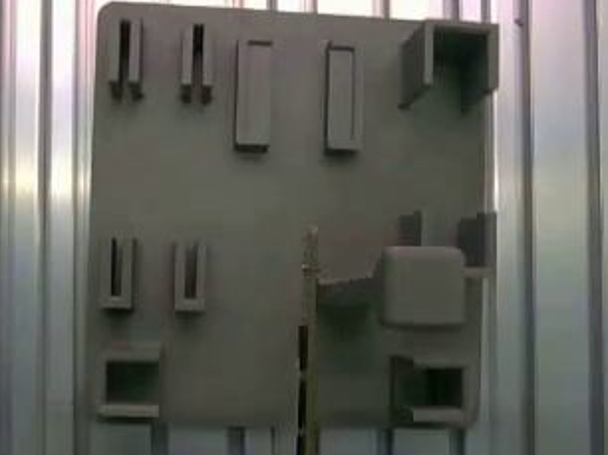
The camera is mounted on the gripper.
Find the distance between the surface at (98, 163) and the camera. Tell me briefly.

40.0 centimetres or so.

Let me check the distance from the surface at (223, 144) to the surface at (293, 428). Tell me briefly.

approx 15.2 centimetres

What's the distance from my viewpoint to the surface at (293, 428)? Answer in a sentence.

The depth is 40.2 centimetres.

How far does the camera sit from the surface at (213, 197)? Tell me briefly.

Around 40.7 centimetres.

depth of the surface at (34, 285)
Tell me briefly.

39.6 centimetres.

